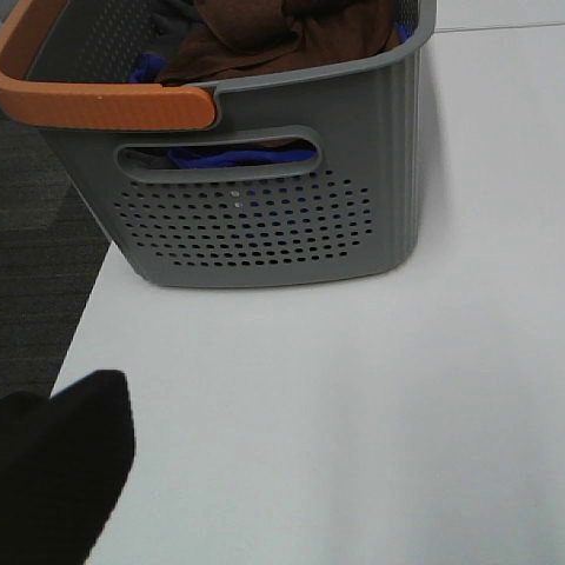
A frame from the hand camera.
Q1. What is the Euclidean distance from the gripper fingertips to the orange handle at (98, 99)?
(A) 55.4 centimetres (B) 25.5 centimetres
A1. (B)

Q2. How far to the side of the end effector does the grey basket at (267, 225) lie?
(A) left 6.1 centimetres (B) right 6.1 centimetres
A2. (A)

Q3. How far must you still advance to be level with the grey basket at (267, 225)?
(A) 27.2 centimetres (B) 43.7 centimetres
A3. (A)

